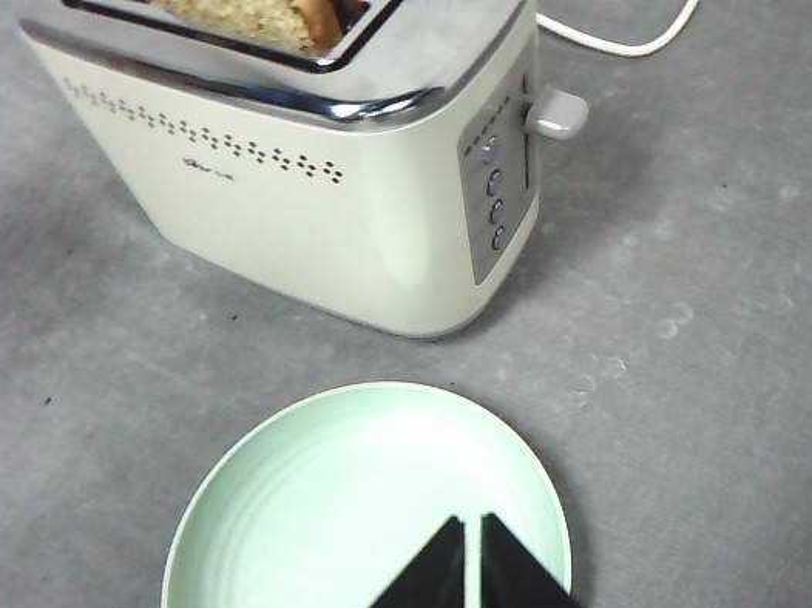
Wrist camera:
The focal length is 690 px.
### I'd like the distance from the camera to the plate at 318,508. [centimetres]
38.2 cm

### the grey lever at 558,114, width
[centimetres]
2.8 cm

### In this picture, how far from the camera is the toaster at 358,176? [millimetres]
307 mm

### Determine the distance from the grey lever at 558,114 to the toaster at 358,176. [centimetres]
11.2 cm

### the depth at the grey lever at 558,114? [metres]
0.351 m

